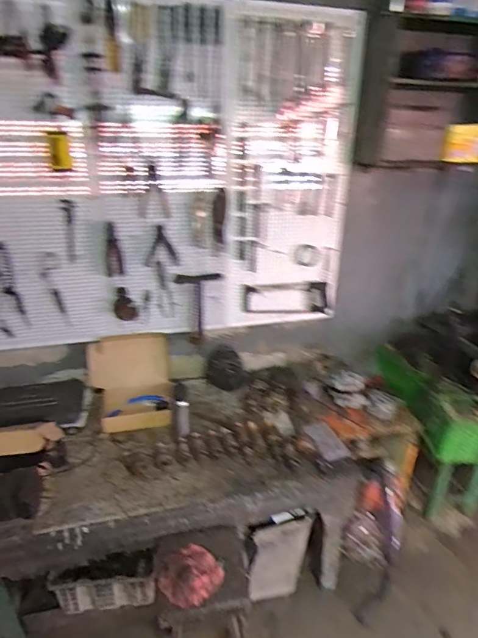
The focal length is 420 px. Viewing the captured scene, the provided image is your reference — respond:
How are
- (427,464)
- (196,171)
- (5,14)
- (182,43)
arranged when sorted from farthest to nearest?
1. (427,464)
2. (196,171)
3. (182,43)
4. (5,14)

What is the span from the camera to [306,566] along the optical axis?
5.104 feet

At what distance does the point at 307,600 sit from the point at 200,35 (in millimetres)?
1995

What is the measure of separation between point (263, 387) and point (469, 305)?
119.5 cm

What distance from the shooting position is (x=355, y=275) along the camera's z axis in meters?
1.980

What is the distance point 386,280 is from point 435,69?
2.869 ft

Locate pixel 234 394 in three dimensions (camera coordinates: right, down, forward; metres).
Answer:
(-0.019, 0.311, 1.715)

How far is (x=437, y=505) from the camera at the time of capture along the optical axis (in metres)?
1.891

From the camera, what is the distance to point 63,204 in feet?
4.830

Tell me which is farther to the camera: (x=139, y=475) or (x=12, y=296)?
(x=12, y=296)

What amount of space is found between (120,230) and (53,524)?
38.40 inches

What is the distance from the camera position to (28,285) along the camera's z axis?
1.465 m

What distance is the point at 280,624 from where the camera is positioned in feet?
4.878

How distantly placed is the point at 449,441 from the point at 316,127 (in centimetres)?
134.5

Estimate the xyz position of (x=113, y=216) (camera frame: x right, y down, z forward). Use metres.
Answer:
(-0.449, -0.368, 1.500)

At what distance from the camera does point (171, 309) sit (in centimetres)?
170.9

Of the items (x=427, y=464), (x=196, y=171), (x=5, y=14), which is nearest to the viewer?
(x=5, y=14)

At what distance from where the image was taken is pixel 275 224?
5.509ft

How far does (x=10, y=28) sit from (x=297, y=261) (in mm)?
1207

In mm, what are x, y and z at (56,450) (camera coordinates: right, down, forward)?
(-592, 426, 1355)

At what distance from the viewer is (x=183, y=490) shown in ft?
4.340

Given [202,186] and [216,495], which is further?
[202,186]

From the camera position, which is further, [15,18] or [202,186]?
[202,186]
